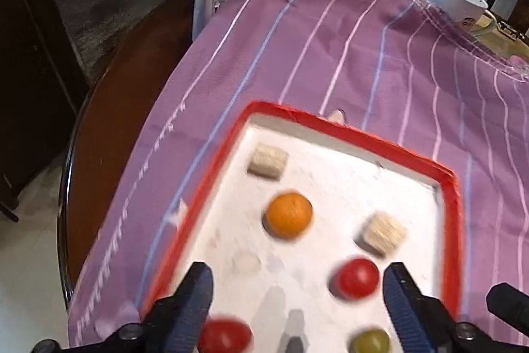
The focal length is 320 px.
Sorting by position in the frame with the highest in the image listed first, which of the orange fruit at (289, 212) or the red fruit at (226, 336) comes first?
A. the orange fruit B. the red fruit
A.
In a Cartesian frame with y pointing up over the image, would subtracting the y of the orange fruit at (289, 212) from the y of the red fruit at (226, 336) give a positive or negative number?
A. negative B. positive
A.
